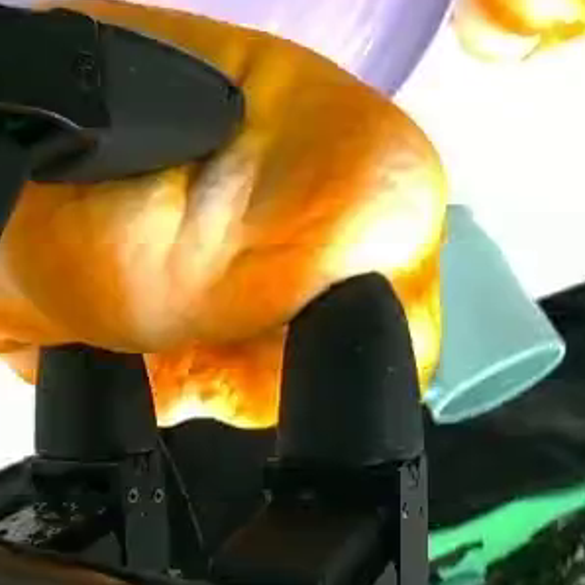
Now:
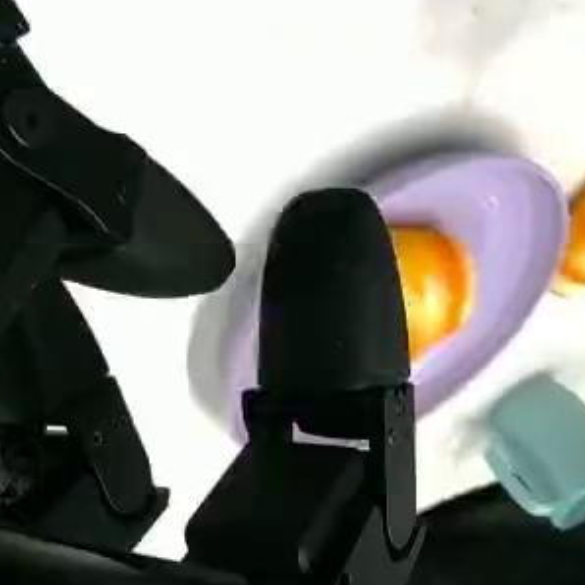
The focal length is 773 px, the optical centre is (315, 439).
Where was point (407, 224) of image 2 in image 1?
out of view
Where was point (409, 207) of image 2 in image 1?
out of view
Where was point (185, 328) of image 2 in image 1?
out of view
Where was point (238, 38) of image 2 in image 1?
out of view
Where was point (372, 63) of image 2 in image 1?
out of view
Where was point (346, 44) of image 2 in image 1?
out of view
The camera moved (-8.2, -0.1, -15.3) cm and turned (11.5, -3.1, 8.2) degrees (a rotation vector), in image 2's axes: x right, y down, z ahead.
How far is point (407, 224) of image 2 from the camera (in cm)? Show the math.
Same point in image 1: out of view, so can't triangulate
Depth ~ 34.1 cm
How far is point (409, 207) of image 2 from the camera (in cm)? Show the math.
Same point in image 1: out of view, so can't triangulate
Depth ~ 33.1 cm
